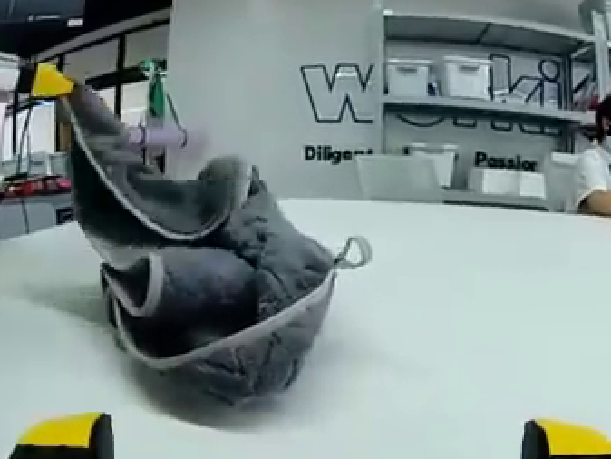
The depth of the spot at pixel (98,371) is 0.229 m.
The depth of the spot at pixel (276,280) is 0.235 m.
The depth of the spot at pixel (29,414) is 0.167 m.
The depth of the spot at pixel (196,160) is 2.933 m.
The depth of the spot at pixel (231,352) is 0.184 m.
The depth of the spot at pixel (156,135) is 2.369 m.
